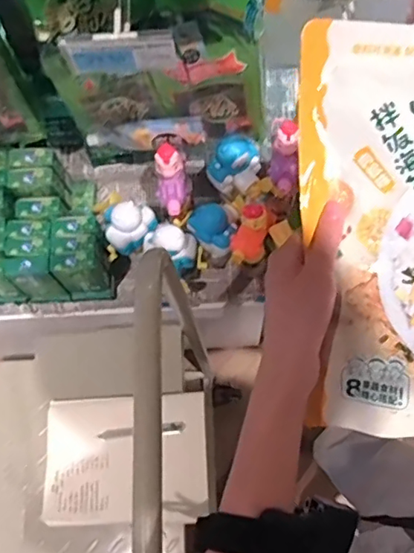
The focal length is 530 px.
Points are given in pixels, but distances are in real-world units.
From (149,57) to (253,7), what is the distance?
21.4 cm

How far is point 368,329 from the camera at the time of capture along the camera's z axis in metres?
0.366

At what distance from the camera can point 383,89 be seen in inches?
13.91

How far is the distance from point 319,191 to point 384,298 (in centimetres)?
8.5

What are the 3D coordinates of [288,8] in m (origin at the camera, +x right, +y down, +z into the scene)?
(0.099, -0.326, 0.671)

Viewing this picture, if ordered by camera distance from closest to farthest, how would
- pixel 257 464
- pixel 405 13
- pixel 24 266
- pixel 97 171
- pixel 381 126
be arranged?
pixel 257 464 → pixel 381 126 → pixel 405 13 → pixel 24 266 → pixel 97 171

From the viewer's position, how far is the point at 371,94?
0.352m

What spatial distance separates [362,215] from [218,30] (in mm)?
410

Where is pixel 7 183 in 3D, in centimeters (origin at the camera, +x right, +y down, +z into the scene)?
(-32.4, -14.9, 87.6)

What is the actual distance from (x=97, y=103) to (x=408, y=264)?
54.6 cm

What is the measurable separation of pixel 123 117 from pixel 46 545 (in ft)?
2.132

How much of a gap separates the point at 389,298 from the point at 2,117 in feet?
2.278

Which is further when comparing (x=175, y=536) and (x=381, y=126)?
(x=175, y=536)

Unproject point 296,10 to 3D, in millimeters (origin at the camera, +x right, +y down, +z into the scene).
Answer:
(110, -324, 672)

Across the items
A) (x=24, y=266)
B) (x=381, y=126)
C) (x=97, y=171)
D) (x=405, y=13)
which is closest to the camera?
(x=381, y=126)

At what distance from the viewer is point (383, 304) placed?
0.359m

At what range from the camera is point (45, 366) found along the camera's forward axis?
0.947 metres

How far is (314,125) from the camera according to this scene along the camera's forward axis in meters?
0.360

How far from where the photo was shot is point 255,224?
812 mm

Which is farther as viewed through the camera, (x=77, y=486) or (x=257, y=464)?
(x=77, y=486)

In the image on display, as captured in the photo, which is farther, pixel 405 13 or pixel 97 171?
pixel 97 171

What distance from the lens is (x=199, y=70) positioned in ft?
2.297

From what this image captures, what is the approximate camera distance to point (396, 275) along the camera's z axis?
1.164 ft
